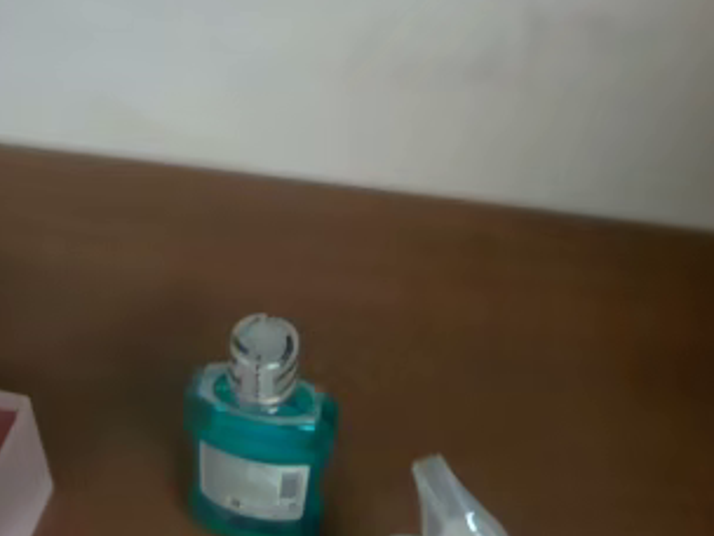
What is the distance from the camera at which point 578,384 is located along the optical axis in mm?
583

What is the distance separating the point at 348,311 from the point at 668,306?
0.270 metres

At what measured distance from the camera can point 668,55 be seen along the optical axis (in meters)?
0.609

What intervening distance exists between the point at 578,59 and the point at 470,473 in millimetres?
335

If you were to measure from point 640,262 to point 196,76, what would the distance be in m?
0.423

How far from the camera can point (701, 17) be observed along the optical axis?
0.585m

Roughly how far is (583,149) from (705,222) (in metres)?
0.152

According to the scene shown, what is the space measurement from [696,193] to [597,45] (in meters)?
0.190

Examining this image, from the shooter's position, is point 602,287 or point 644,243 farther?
point 644,243

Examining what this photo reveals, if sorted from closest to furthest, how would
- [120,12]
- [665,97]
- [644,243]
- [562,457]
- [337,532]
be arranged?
1. [337,532]
2. [562,457]
3. [120,12]
4. [665,97]
5. [644,243]

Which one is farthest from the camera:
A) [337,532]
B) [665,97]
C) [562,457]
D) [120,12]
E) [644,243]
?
[644,243]

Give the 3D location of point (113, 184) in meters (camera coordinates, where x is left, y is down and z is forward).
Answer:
(0.220, -0.075, 0.673)

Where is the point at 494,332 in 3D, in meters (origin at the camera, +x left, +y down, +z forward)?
(-0.106, 0.049, 0.608)

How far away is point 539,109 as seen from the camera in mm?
651

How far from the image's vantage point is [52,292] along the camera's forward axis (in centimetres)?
57.6

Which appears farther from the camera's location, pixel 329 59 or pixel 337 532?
pixel 329 59

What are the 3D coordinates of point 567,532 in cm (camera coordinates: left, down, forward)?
(-13.0, 16.3, 49.5)

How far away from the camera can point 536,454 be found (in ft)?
1.749

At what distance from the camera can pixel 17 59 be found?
0.632 metres

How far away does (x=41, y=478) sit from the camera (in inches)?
17.23

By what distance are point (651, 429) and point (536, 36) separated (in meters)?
0.306

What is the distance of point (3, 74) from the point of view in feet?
2.108

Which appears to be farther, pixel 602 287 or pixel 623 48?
pixel 602 287
